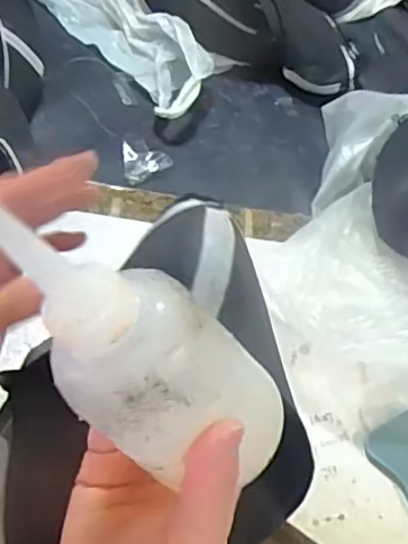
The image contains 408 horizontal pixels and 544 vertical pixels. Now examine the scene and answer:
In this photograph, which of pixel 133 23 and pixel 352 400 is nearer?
pixel 352 400

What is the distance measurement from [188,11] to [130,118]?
15.1cm

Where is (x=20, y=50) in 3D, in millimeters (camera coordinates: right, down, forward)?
(-170, -206, 619)

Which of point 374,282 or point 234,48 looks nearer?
point 374,282

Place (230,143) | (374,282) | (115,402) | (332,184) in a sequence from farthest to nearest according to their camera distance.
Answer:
(230,143) > (332,184) > (374,282) > (115,402)

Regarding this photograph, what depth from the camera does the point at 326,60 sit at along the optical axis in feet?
2.37

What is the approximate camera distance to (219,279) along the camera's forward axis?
1.028ft

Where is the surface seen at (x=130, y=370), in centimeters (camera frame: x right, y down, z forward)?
(-2.4, 3.2, 21.5)

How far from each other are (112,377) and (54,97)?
52.2cm

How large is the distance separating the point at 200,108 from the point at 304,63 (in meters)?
0.13

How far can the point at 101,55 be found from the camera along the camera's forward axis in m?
0.72

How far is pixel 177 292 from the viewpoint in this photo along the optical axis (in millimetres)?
231

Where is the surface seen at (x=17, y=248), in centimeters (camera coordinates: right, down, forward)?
(-5.4, -0.7, 19.4)

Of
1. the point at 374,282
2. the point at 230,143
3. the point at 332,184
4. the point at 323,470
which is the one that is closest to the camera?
the point at 323,470

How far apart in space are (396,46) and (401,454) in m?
0.57

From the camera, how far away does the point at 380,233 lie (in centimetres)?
52.9

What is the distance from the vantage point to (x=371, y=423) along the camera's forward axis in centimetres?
47.7

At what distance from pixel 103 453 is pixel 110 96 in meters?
0.48

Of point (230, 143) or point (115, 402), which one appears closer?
point (115, 402)

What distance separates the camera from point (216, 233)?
0.32 meters

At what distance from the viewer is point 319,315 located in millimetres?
497

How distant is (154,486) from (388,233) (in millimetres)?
304

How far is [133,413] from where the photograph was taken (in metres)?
0.22
